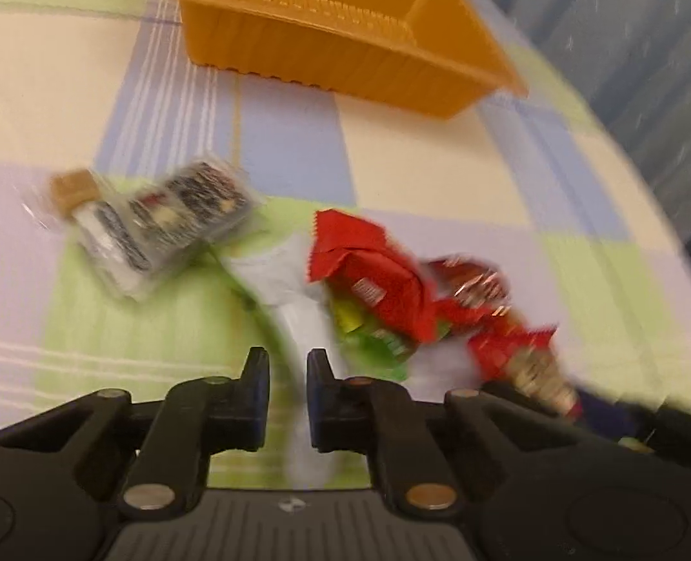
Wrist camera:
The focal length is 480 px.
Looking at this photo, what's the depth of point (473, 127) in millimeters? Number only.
393

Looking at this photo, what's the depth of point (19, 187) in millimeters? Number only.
194

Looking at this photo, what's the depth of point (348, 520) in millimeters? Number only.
59

